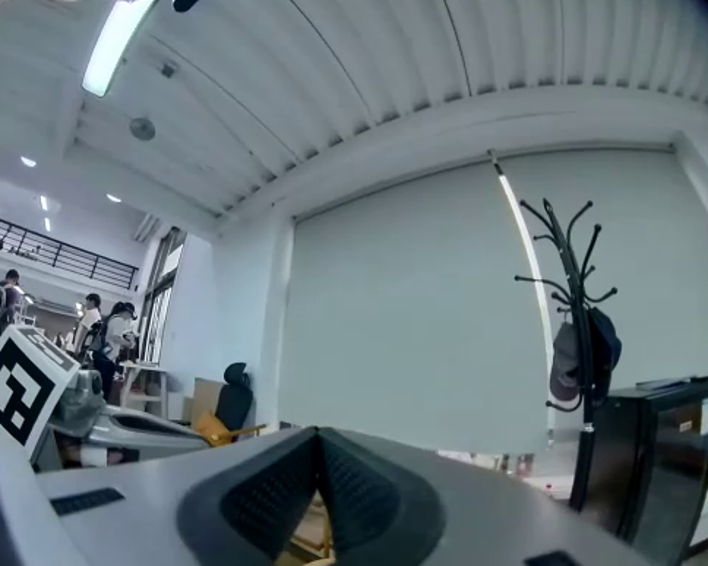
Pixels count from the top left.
**Which object, the spot at pixel (x=304, y=211) or the spot at pixel (x=414, y=303), has more distance to the camera?**
spot at pixel (x=304, y=211)

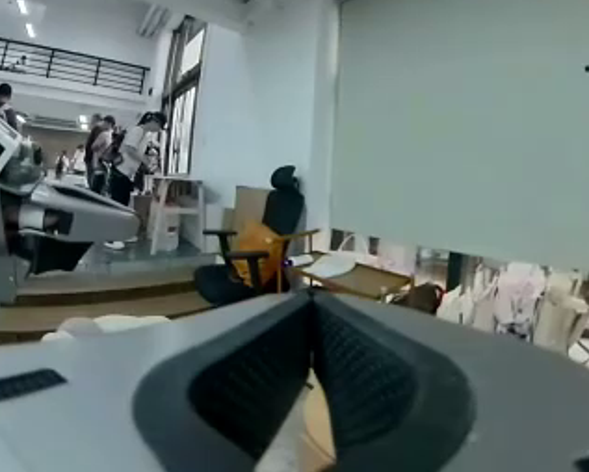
**Which object, the spot at pixel (x=93, y=82) or the spot at pixel (x=123, y=216), has more distance to the camera?**
spot at pixel (x=93, y=82)

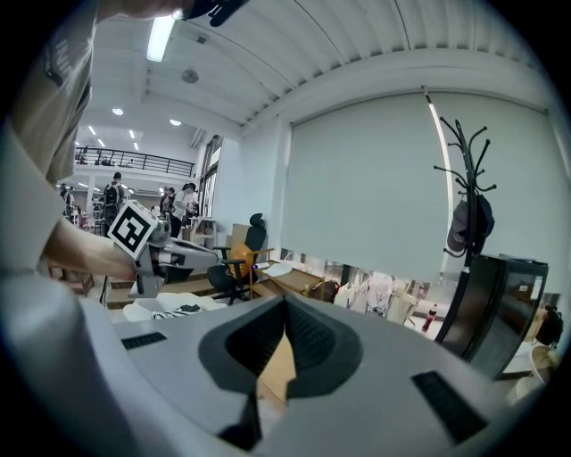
**Which object, the spot at pixel (x=358, y=138) or the spot at pixel (x=245, y=214), has more distance to the camera?**
spot at pixel (x=245, y=214)

